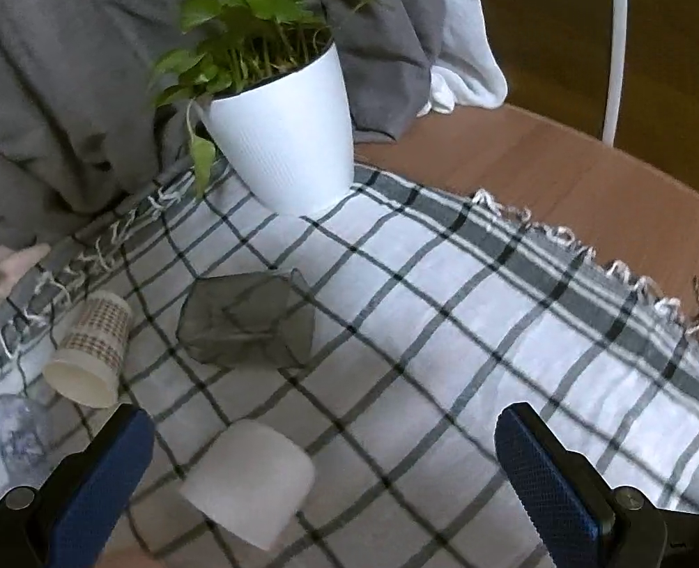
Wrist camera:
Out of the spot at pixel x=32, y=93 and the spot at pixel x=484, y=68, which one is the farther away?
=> The spot at pixel x=484, y=68
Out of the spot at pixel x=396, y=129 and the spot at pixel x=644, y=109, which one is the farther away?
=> The spot at pixel x=396, y=129
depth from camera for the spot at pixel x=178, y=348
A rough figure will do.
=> 36 cm
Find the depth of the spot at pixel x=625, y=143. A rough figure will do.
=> 39 cm
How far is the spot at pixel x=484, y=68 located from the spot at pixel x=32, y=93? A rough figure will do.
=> 52 cm
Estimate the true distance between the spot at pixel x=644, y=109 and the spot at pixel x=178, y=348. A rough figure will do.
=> 52 cm
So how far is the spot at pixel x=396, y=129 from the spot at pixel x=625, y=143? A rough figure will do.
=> 27 cm
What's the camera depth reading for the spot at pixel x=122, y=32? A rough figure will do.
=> 37 cm
